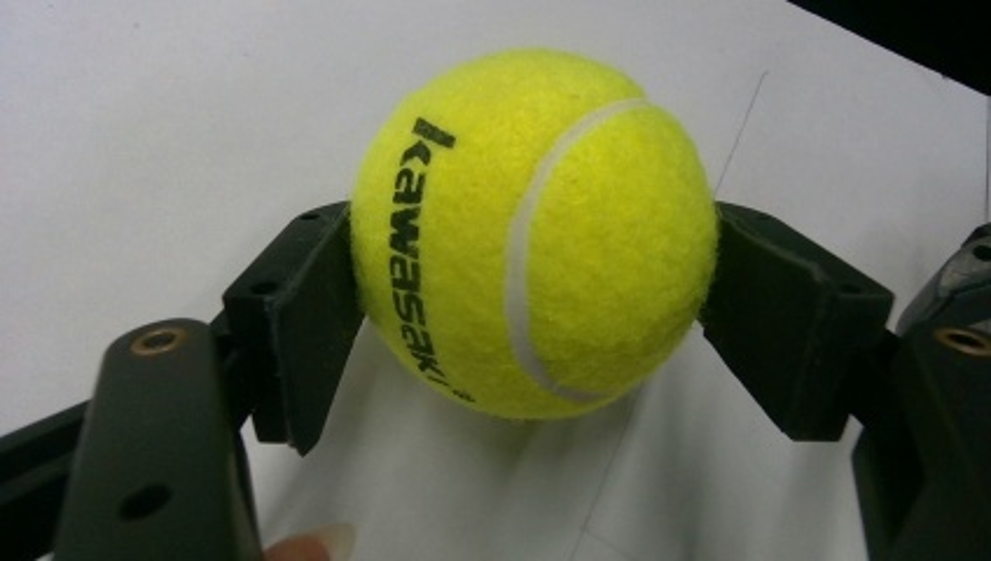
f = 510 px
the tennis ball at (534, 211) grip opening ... 5.5 centimeters
